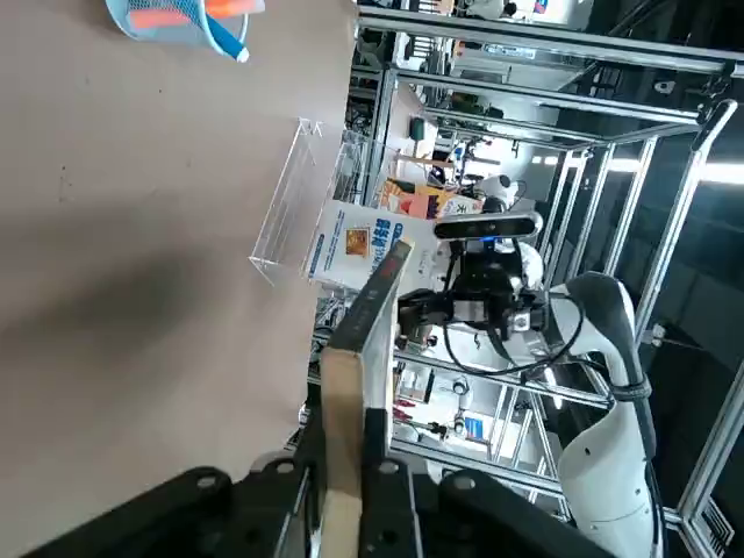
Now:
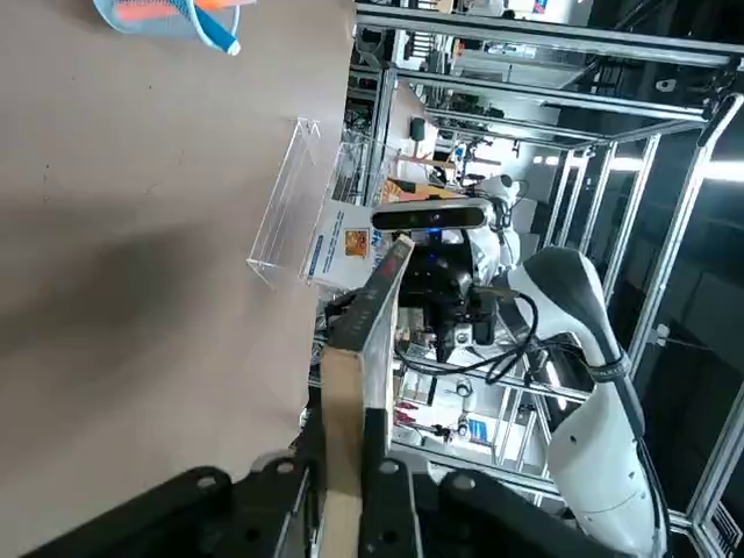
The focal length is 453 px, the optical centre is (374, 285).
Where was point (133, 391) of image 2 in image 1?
[139, 386]
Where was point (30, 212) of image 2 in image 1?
[47, 213]
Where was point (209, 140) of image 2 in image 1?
[215, 142]
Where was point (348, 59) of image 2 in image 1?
[349, 60]
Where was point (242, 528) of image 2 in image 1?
on the gripper
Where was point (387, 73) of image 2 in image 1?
[388, 74]
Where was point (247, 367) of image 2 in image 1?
[248, 364]
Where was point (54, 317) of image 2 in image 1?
[67, 314]
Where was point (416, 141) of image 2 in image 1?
[416, 140]
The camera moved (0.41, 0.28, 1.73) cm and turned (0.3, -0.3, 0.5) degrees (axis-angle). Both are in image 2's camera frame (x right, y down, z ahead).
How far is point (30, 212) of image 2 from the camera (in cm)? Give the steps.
In image 1: (47, 213)
Lens distortion: small
Without the rotation = (47, 213) rotated by (-0.3, 0.3, -0.5) degrees = (50, 219)
Shift in x = 50 - 30 = 20 px
Pixels from centre = 50 - 374 = -324 px
Depth = (focal length * move right - pixels from centre * move ahead) / shift = (453 * 0.41 - (-324) * 1.73) / 20 = (185.73 - (-560.52)) / 20 = 746.25 / 20 = 37.3 cm
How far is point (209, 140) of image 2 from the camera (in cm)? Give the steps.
In image 1: (215, 142)
Lens distortion: small
Without the rotation = (215, 142) rotated by (-0.3, 0.3, -0.5) degrees = (217, 146)
Shift in x = 217 - 209 = 8 px, too small to triangulate
Estimated depth ≈ 61.1 cm
